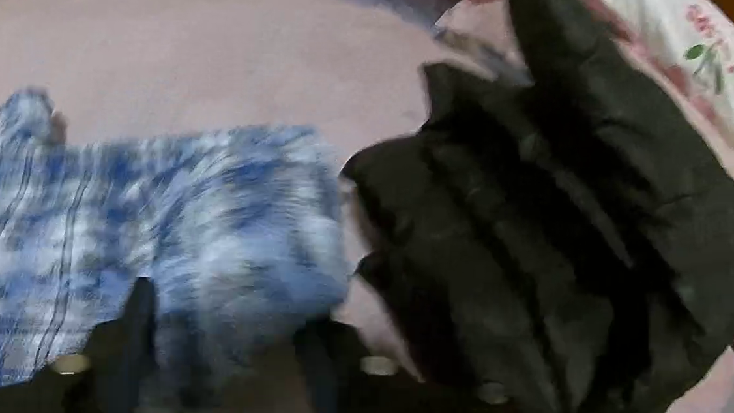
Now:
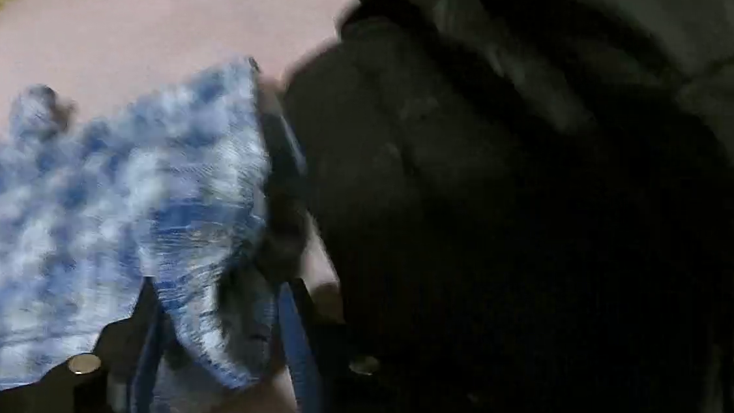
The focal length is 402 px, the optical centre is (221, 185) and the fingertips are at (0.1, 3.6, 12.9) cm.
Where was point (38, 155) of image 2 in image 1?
[48, 159]
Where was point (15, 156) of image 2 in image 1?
[17, 152]
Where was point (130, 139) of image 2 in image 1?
[162, 170]
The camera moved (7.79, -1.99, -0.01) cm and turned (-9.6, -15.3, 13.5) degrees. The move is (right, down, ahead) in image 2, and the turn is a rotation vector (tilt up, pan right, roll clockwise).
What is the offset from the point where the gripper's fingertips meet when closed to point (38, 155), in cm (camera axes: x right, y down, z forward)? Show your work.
In image 1: (48, 159)
Lens distortion: small
Corrected for the turn = (48, 159) rotated by (9.6, 15.3, -13.5) degrees = (153, 122)
Parallax in x = 153 − 38 = 115 px
Pixels from centre = 153 − 221 = -68 px
Depth = (focal length × move right − pixels from centre × move ahead) / parallax = (402 × 7.79 − (-68) × (-0.01)) / 115 = (3131.58 − 0.68) / 115 = 3130.9 / 115 = 27.2 cm
Right of the camera ≈ -13.4 cm
Down from the camera ≈ -2.2 cm
From the fingertips = (right, down, depth) − fingertips = (-13.4, -2.2, 27.2) − (0.1, 3.6, 12.9) = (-13.5, -5.8, 14.3) cm
Between the fingers? no
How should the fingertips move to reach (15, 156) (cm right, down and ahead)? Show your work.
In image 1: (17, 152)
Lens distortion: significant, but it mostly cancels in the depth
Corrected for the turn = (17, 152) rotated by (9.6, 15.3, -13.5) degrees = (126, 123)
Parallax in x = 126 − 15 = 111 px
Pixels from centre = 126 − 221 = -95 px
Depth = (focal length × move right − pixels from centre × move ahead) / parallax = (402 × 7.79 − (-95) × (-0.01)) / 111 = (3131.58 − 0.95) / 111 = 3130.63 / 111 = 28.2 cm
Right of the camera ≈ -15.9 cm
Down from the camera ≈ -2.2 cm
From the fingertips = (right, down, depth) − fingertips = (-15.9, -2.2, 28.2) − (0.1, 3.6, 12.9) = (-16.0, -5.8, 15.3) cm
Between the fingers? no
